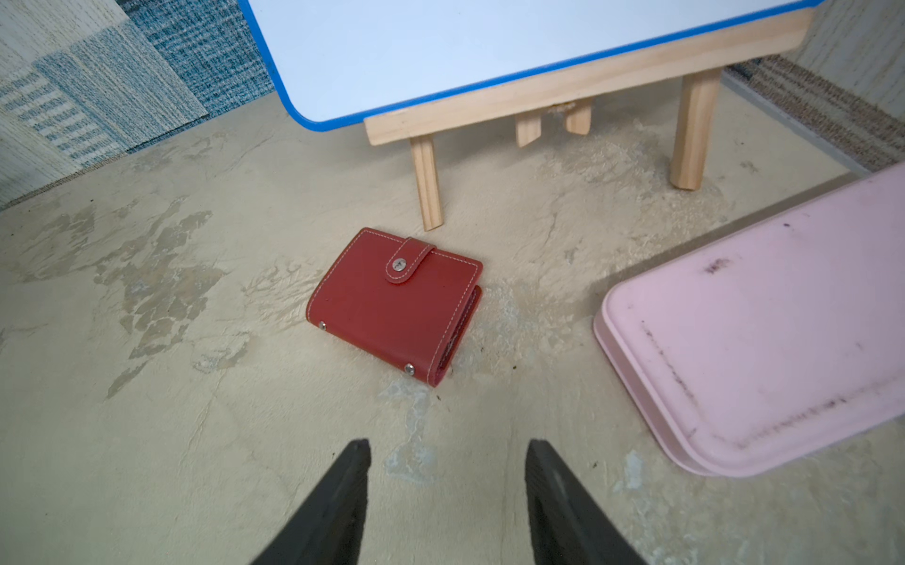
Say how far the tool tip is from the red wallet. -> 128mm
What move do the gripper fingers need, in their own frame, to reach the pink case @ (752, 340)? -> 138mm right / 0mm up / 56mm forward
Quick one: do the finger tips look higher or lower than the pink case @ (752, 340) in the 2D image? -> lower
